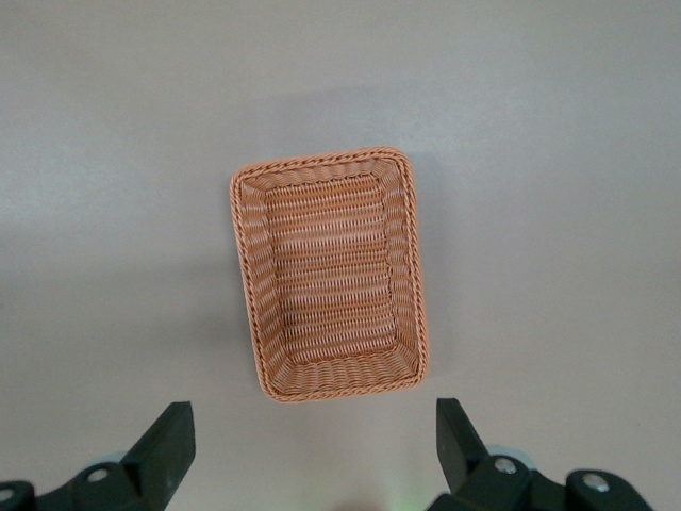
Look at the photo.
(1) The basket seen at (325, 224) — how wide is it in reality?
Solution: About 23.8 centimeters.
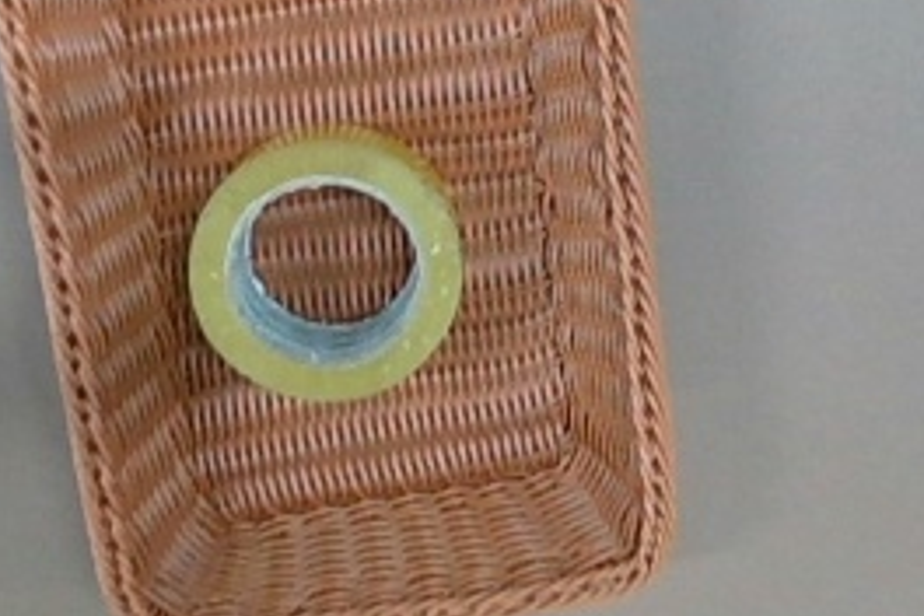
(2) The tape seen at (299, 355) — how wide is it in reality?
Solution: About 11.0 centimeters.
